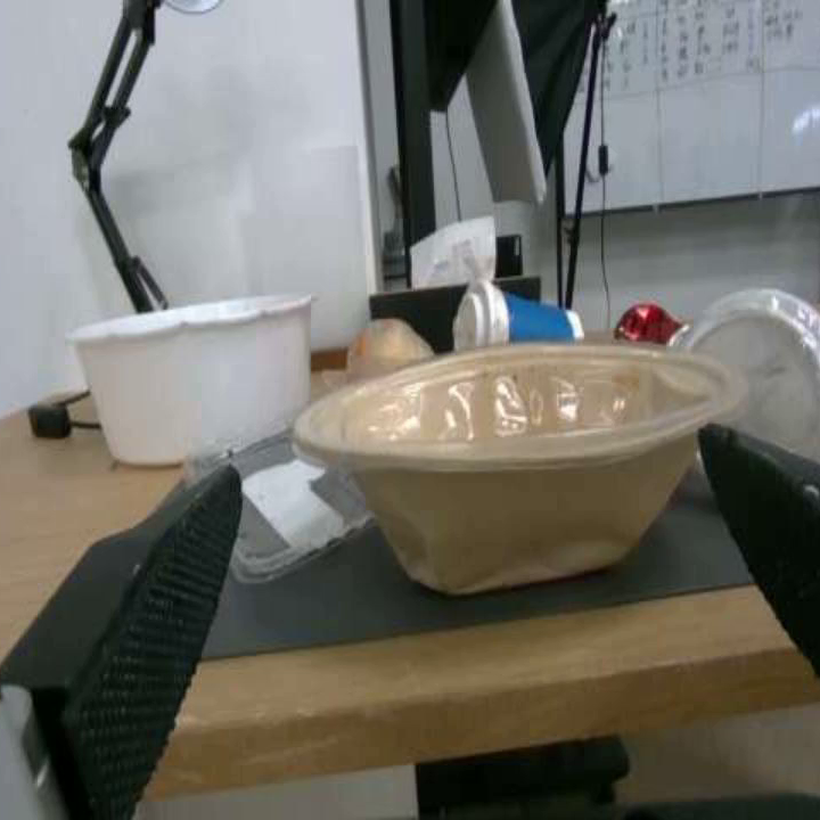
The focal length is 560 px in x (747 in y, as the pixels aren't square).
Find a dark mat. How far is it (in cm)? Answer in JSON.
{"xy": [580, 595], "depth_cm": 23.6}
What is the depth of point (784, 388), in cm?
26.6
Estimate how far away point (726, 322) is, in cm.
28.0
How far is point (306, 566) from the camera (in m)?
0.28
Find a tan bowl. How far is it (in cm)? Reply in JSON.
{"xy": [513, 456], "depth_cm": 18.5}
